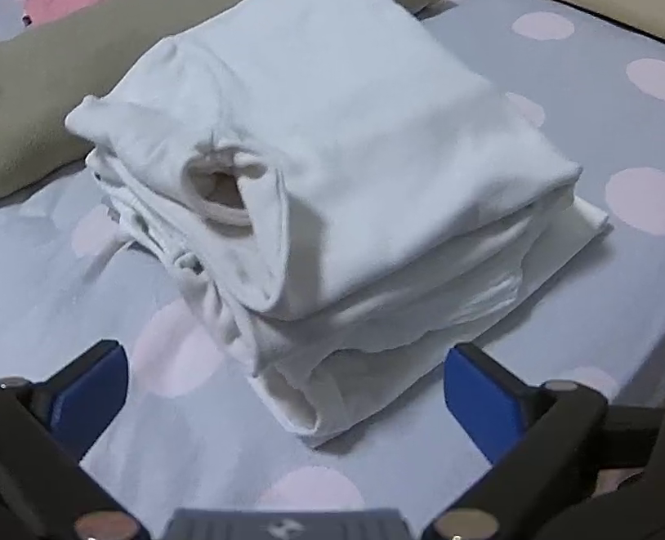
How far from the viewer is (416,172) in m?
0.317

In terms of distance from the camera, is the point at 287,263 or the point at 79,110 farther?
the point at 79,110

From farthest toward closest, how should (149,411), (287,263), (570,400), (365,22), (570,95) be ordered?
(570,95), (365,22), (149,411), (287,263), (570,400)

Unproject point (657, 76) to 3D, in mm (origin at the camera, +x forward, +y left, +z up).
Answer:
(520, -322, 180)

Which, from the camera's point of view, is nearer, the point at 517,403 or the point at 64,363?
the point at 517,403

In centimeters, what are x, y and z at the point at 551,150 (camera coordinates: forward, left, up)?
(33.8, -12.9, 6.7)

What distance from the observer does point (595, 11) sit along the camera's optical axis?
0.615 metres

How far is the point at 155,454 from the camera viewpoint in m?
0.317

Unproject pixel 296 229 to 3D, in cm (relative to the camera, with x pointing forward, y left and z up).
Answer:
(28.7, 1.7, 1.9)

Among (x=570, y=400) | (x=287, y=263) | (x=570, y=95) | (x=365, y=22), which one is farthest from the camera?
(x=570, y=95)

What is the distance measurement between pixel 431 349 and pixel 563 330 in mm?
84

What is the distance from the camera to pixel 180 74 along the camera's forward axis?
37.6 cm

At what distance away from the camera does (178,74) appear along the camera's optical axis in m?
0.376

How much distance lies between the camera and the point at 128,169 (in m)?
0.331

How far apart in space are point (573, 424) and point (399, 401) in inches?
9.79

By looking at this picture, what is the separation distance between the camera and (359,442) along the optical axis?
1.031ft

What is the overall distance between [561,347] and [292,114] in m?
0.205

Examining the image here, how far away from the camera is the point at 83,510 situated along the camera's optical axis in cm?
6.1

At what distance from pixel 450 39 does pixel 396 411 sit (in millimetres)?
432

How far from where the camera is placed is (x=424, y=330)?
0.320 meters

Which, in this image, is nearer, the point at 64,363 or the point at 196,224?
the point at 196,224

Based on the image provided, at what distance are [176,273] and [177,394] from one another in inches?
2.86

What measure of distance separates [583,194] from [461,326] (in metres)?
0.161
